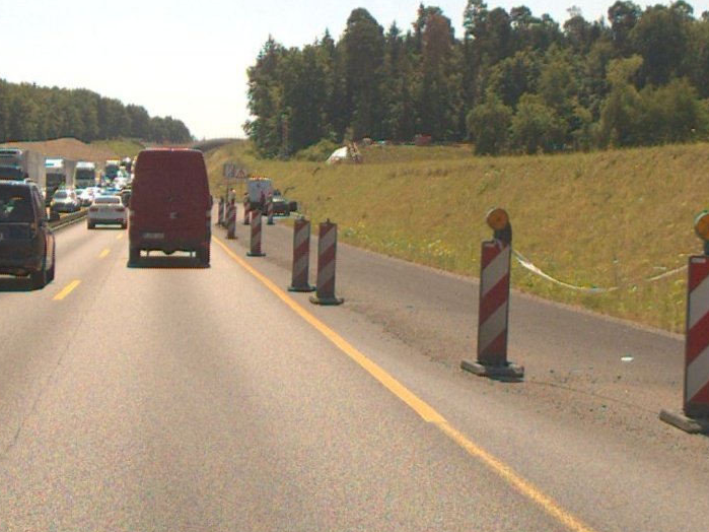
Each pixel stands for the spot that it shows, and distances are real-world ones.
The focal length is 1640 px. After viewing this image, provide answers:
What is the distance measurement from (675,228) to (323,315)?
15.8m

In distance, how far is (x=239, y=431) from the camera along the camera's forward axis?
11117mm

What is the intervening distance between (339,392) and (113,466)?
4230mm

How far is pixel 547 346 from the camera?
18.7m

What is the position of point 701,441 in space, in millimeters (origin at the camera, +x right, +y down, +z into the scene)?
(2311, 1116, 11342)

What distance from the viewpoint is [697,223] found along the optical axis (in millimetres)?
35960

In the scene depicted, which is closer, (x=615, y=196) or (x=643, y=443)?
(x=643, y=443)

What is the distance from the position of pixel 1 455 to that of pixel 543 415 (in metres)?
4.34

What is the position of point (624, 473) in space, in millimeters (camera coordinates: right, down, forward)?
(1575, 1159, 9894)

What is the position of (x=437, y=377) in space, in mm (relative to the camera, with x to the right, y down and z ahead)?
(736, 952, 14922)

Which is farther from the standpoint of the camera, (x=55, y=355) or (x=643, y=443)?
(x=55, y=355)

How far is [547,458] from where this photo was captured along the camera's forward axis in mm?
10317

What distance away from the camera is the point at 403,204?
77.9m

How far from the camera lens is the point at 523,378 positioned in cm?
1507

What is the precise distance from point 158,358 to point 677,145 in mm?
31031

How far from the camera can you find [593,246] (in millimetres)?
40666

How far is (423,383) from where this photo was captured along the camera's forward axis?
14516 mm

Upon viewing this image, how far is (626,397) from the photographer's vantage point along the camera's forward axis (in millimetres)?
13763

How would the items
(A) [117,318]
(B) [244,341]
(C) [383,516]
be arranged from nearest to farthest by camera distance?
(C) [383,516] → (B) [244,341] → (A) [117,318]

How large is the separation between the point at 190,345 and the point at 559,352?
3.96m

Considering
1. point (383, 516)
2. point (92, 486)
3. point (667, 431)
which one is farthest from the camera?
point (667, 431)

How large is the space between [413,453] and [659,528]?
253 centimetres
